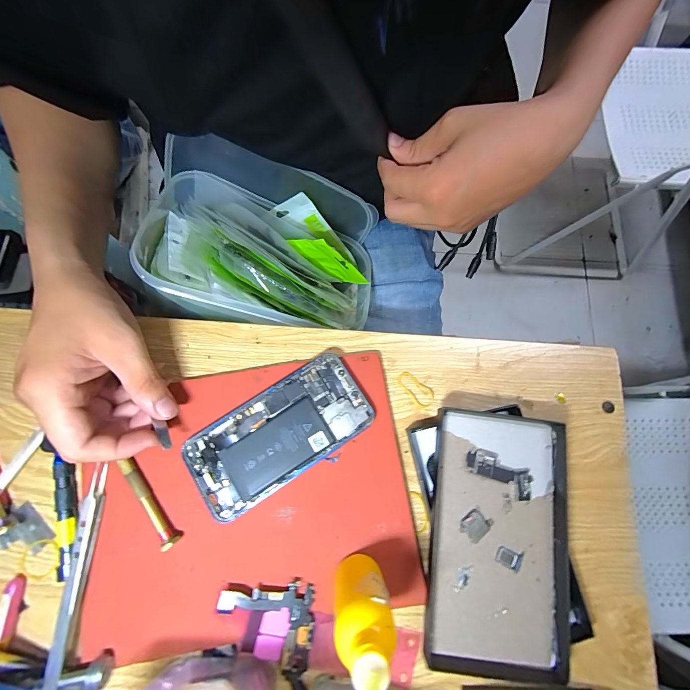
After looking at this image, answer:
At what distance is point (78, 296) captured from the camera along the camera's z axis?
0.211 meters

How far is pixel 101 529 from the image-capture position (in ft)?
0.781

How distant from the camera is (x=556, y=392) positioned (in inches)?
11.00

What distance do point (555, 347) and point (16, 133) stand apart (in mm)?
502

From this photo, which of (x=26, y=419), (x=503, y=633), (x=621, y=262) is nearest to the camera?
(x=503, y=633)

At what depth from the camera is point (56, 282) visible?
0.213 m

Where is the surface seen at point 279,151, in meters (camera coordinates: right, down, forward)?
(-0.060, -0.179, 0.290)

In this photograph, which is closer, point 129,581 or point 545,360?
point 129,581

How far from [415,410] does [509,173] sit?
0.192 m

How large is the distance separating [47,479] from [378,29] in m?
0.406

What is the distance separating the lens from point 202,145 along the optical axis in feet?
1.151

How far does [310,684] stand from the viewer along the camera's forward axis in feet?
0.752

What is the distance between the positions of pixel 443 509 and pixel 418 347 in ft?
0.431

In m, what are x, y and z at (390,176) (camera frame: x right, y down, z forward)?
(0.036, -0.134, 0.250)

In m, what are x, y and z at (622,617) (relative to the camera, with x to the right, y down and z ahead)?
(0.215, 0.211, 0.244)

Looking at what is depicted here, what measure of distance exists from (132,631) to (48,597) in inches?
3.01

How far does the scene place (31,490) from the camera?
25.5 cm

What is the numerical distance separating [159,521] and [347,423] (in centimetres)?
15.9

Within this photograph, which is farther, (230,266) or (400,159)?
(230,266)

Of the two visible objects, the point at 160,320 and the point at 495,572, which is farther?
the point at 160,320

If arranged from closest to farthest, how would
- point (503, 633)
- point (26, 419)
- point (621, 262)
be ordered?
point (503, 633)
point (26, 419)
point (621, 262)

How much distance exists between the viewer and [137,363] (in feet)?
0.732

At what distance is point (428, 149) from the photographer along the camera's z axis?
0.242 metres
